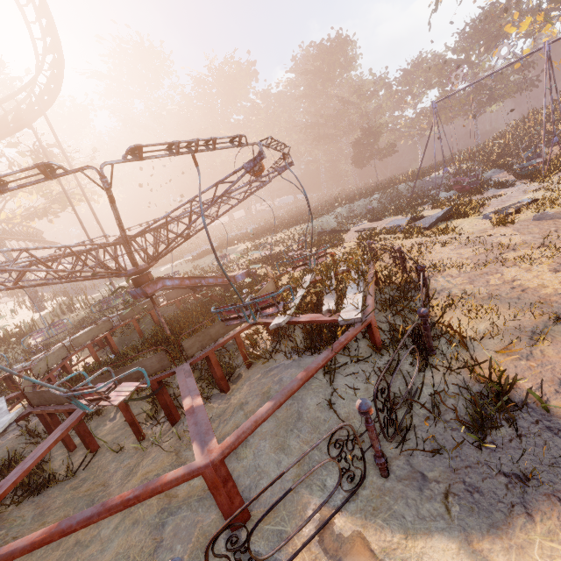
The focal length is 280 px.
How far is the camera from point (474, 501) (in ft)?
8.32

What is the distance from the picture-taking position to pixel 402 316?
516cm

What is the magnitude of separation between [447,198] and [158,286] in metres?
17.3

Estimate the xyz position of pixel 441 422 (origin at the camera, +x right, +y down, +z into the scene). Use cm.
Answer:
(190, 168, 332)

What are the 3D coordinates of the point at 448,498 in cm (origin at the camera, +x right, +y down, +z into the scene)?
(159, 206, 265)

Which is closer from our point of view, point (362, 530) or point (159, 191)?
point (362, 530)

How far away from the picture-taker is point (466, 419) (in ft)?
10.5

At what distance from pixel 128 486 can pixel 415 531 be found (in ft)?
13.4

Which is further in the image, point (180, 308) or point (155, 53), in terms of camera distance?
point (155, 53)

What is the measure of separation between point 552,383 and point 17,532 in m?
7.85

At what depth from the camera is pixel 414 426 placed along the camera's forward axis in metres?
3.12

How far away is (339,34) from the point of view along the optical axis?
46.9 meters

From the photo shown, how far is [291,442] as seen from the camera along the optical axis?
3.89m

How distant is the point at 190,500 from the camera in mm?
3564

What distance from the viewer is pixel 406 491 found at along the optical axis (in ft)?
9.34

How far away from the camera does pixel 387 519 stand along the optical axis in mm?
2666

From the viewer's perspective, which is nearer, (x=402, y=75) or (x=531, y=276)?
(x=531, y=276)

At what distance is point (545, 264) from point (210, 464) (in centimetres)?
695

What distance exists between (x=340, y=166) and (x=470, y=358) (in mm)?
68313

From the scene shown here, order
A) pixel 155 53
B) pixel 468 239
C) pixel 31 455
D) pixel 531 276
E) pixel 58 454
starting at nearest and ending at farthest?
pixel 31 455
pixel 531 276
pixel 58 454
pixel 468 239
pixel 155 53

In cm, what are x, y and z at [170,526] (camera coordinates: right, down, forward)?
(-132, 295, 337)

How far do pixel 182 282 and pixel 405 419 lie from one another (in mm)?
7395

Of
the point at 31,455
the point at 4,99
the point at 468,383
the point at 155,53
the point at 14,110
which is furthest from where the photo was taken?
the point at 155,53
